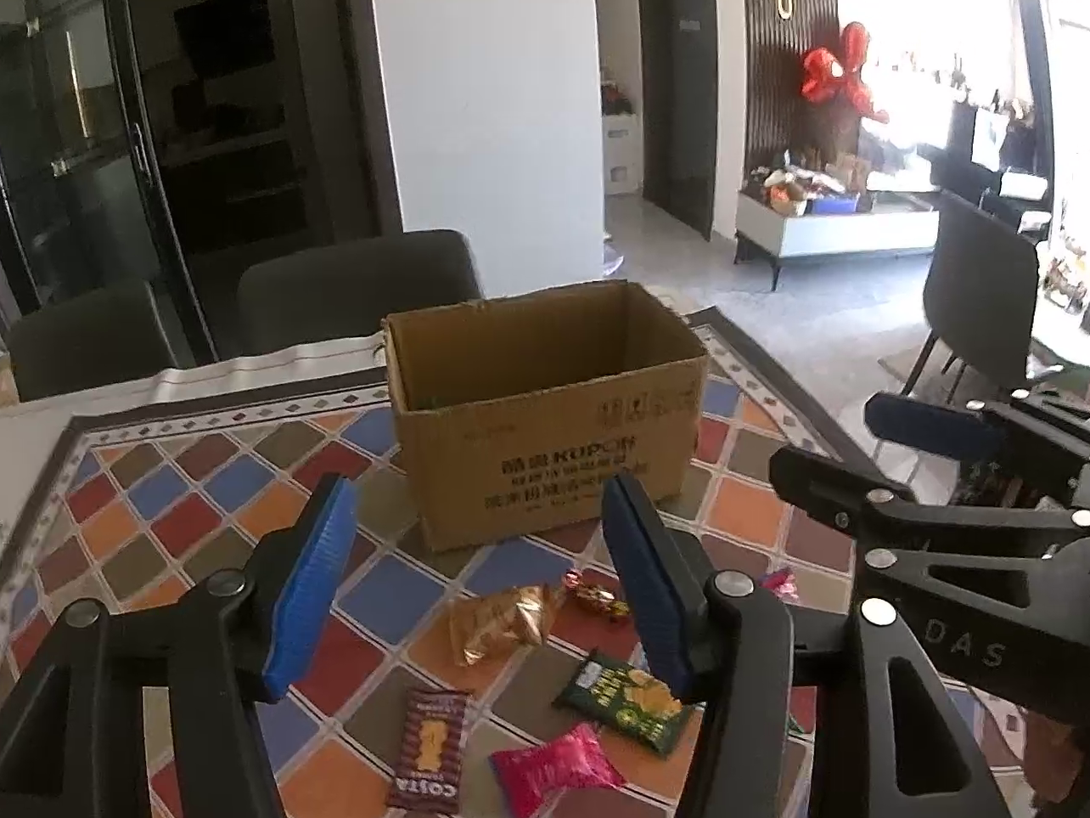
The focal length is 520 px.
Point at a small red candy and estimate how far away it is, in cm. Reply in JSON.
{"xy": [595, 597], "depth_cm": 34.4}
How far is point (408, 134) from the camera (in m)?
1.294
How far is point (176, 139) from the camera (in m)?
2.615
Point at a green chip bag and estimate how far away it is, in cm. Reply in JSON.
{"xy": [620, 702], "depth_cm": 27.6}
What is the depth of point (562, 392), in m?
0.339
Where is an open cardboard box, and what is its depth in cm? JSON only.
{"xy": [544, 425], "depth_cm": 35.1}
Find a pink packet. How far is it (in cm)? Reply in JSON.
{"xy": [553, 770], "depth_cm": 22.8}
